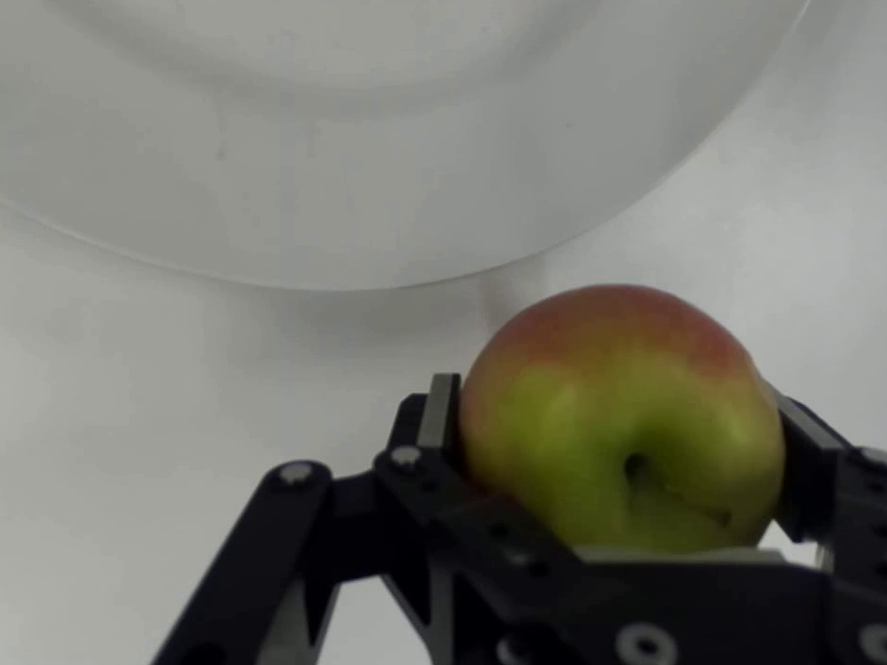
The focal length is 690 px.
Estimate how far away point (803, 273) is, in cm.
22.2
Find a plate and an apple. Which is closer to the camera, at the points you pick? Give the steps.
Plate: pixel (293, 137), depth: about 17.6 cm
Apple: pixel (620, 420), depth: about 12.5 cm
Compare the depths: 12.5 < 17.6
Answer: apple
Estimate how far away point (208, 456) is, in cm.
19.2
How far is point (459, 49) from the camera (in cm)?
18.1
